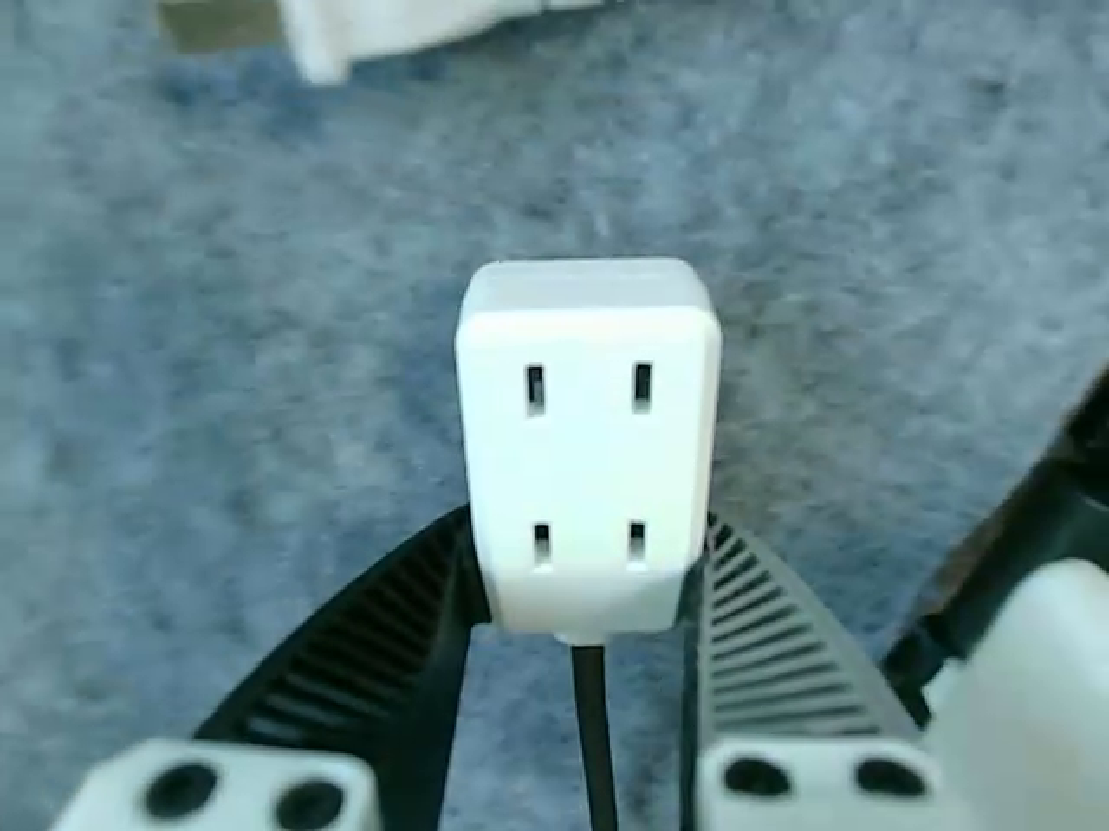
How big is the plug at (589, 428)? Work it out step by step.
Real size ≈ 6.1 cm
Endpoints: (586, 260), (595, 642)
Apparent size = √((595 - 586)² + (642 - 260)²) = 382 px
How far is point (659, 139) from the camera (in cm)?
11.7
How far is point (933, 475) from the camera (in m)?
0.133
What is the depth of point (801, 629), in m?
0.097
